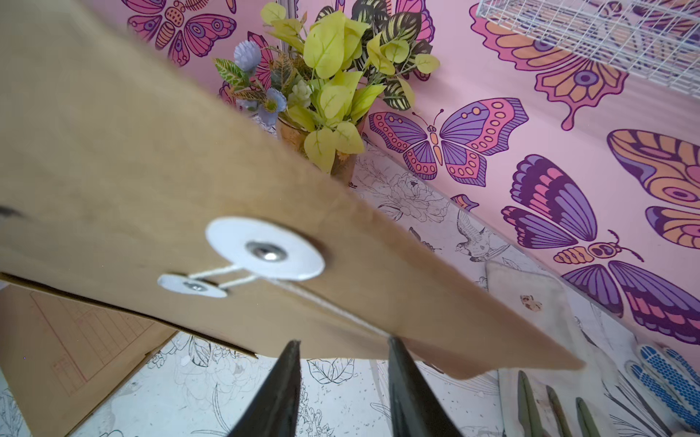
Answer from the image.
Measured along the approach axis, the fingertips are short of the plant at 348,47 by 0.36 meters.
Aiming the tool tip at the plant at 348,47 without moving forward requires 0.00 meters to the right and 0.13 meters up.
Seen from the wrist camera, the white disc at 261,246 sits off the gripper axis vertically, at 0.05 meters up.
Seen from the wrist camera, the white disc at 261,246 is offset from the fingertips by 0.02 meters to the left.
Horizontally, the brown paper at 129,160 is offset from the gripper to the left.
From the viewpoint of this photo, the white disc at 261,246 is 0.06 meters away.
